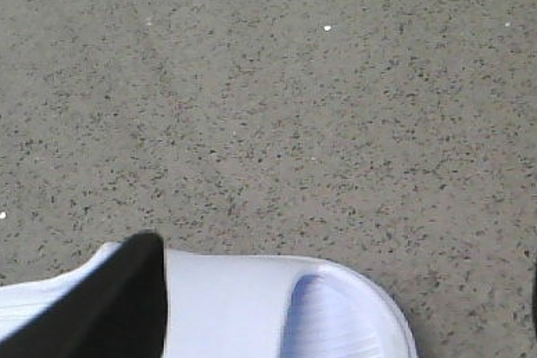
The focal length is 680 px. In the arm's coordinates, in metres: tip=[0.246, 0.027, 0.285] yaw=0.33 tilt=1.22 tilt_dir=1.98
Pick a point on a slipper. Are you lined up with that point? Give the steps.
Slipper: pixel (285, 346)
Going straight down, the gripper lands: below the picture
Offset right in the picture: about -0.057 m
Offset up in the picture: about 0.063 m
Picture right, in the arm's axes = (cos(yaw), sin(yaw)) = (cos(0.33), sin(0.33)) = (0.946, 0.324)
Picture up, in the arm's axes = (-sin(yaw), cos(yaw)) = (-0.324, 0.946)
Move = offset right * picture right + offset up * picture up = -0.057 * (0.946, 0.324) + 0.063 * (-0.324, 0.946) = (-0.074, 0.041) m
New position = tip + move = (0.246, 0.027) + (-0.074, 0.041) = (0.172, 0.068) m
Length of the move = sqrt((-0.074)^2 + 0.041^2) = 0.085 m
Lined up (within 0.02 m)? 0.085 >= 0.02, so no
